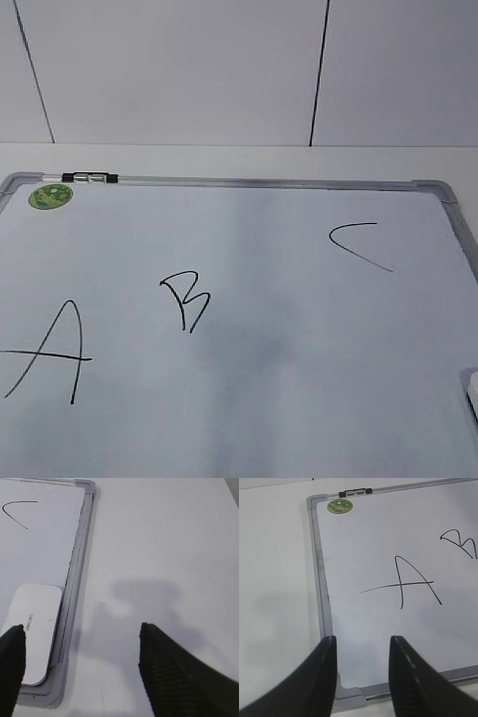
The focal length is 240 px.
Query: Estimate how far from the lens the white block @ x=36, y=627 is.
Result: about 29.2 cm
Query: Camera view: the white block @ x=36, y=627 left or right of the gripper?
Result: left
